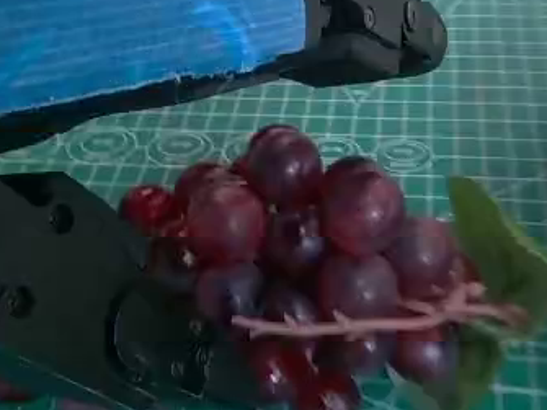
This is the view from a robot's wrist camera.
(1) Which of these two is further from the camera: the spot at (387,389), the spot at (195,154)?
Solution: The spot at (195,154) is further.
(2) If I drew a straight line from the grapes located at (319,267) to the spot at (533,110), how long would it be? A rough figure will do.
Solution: About 15 cm, straight-line.
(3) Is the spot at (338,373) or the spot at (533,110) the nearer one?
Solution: The spot at (338,373) sits closer.
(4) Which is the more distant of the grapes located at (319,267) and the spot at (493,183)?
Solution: The spot at (493,183) is further.
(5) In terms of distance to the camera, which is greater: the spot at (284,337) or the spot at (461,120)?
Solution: Probably the spot at (461,120).
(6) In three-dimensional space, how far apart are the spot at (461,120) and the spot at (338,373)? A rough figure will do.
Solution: Just about 14 cm.
